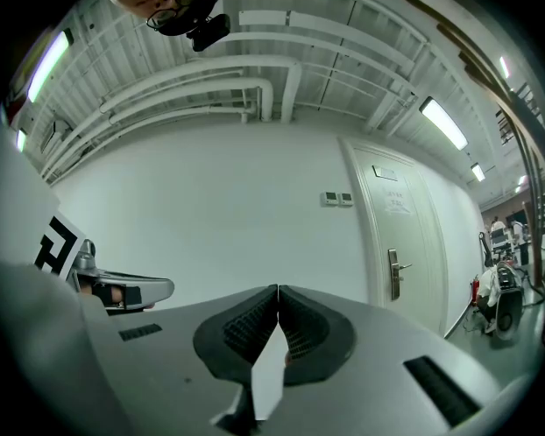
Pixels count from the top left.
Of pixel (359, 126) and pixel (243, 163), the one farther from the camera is pixel (359, 126).
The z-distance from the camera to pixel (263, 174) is 81.2 cm.
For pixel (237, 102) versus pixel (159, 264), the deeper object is pixel (237, 102).
